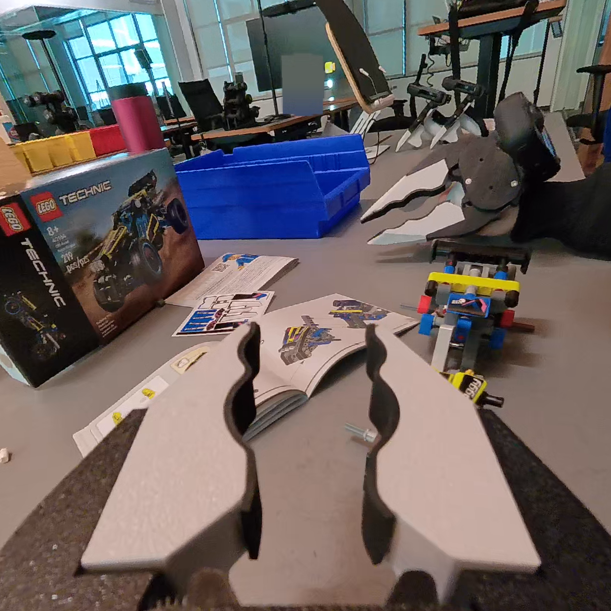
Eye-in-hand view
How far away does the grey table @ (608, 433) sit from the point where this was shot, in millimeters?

204 millimeters.

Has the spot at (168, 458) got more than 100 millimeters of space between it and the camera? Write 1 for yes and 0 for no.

0

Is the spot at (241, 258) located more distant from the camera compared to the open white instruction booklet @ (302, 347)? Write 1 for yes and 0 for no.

1

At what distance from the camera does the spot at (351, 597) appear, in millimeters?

149 millimeters.

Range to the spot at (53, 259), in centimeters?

34.6 centimeters.

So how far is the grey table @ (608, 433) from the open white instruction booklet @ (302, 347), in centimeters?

19.9 centimeters.

